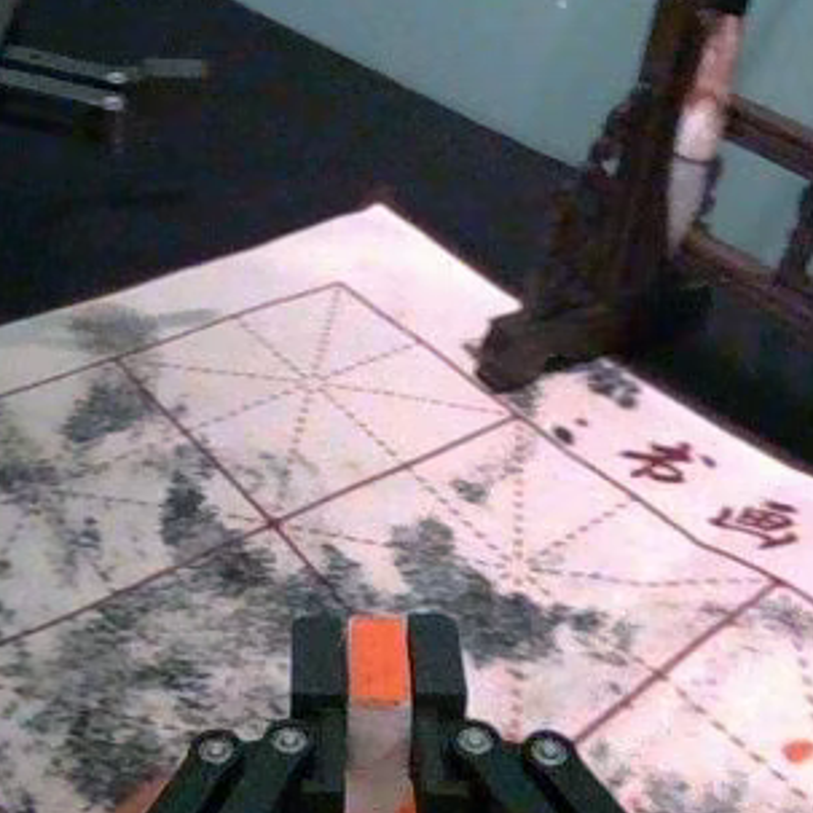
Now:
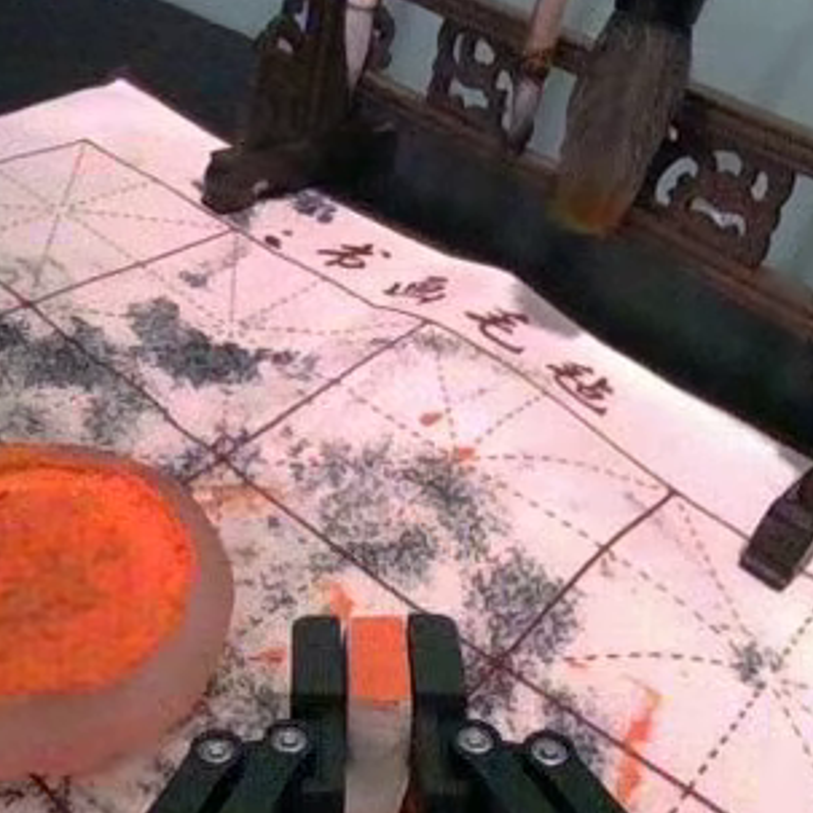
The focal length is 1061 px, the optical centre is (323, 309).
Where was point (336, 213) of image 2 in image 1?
[640, 395]
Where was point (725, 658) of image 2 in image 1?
out of view
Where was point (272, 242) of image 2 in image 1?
[563, 437]
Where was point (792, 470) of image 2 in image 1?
out of view
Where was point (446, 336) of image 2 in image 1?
[806, 609]
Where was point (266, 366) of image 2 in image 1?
[566, 634]
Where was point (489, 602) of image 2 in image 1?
out of view
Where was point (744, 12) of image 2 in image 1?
out of view
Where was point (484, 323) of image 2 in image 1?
out of view
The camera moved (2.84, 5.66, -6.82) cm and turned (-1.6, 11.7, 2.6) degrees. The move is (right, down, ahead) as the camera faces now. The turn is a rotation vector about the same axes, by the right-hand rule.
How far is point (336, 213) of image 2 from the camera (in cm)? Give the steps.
In image 1: (640, 395)
Lens distortion: small
Without the rotation = (640, 395) rotated by (1.6, -11.7, -2.6) degrees = (417, 353)
Shift in y = 353 - 213 = 140 px
Pixels from centre = 353 - 309 = 44 px
Depth = (focal length · move down - pixels from centre · move ahead) / shift = (1061 · 5.66 - 44 · (-6.82)) / 140 = (6005.26 - (-300.08)) / 140 = 6305.34 / 140 = 45.0 cm
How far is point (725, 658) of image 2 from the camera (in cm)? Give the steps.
In image 1: out of view, so can't triangulate
Depth by eye ≈ 26.5 cm
